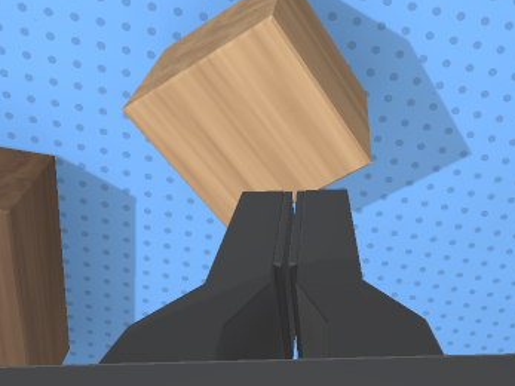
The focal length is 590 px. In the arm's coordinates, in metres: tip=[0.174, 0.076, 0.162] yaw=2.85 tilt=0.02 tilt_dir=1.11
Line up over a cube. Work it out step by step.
Cube: at (256, 103)
Spot straight below the gripper: (321, 14)
Offset right in the picture ≈ -0.019 m
Offset up in the picture ≈ -0.010 m
Picture right, in the arm's axes = (cos(yaw), sin(yaw)) = (cos(2.85), sin(2.85)) = (-0.958, 0.287)
Picture up, in the arm's axes = (-sin(yaw), cos(yaw)) = (-0.287, -0.958)
Move = offset right × picture right + offset up × picture up = -0.019 × (-0.958, 0.287) + (-0.010) × (-0.287, -0.958) = (0.021, 0.004) m
Target = tip + move = (0.174, 0.076) + (0.021, 0.004) = (0.195, 0.080) m
Length of the move = √(0.021² + 0.004²) = 0.021 m
Lined up already (within 0.02 m)? 0.021 ≥ 0.02, so no
